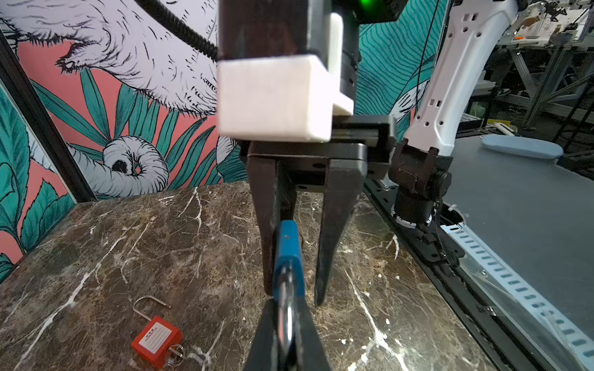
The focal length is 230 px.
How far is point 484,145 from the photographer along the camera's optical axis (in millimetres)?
699

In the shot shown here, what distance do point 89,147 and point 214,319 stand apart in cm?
55.6

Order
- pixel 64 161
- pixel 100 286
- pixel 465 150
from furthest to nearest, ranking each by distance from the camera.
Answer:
pixel 465 150
pixel 64 161
pixel 100 286

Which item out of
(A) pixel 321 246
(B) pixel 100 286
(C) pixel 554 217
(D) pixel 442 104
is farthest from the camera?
(C) pixel 554 217

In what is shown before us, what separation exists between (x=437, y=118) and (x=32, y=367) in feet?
2.058

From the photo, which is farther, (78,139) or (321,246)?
(78,139)

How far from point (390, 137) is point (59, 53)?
2.291ft

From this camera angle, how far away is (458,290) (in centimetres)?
35.1

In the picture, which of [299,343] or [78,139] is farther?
[78,139]

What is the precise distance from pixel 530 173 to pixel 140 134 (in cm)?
98.1

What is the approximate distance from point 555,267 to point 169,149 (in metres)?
0.813

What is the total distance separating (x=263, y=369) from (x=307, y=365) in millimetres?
12

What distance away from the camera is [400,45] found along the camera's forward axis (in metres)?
0.605

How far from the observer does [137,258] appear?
0.412 meters

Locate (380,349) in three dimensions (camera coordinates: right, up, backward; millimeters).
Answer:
(101, -189, -292)

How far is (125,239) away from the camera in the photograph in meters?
0.451

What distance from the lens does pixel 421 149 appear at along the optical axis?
36.7cm

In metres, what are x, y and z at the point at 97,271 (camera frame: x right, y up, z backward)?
(-0.355, -0.143, -0.390)

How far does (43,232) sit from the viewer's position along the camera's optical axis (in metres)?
0.498

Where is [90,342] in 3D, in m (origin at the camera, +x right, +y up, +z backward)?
(-0.280, -0.199, -0.299)

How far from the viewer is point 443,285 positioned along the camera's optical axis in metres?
0.361

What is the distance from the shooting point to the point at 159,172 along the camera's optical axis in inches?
24.97

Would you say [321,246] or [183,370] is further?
[183,370]
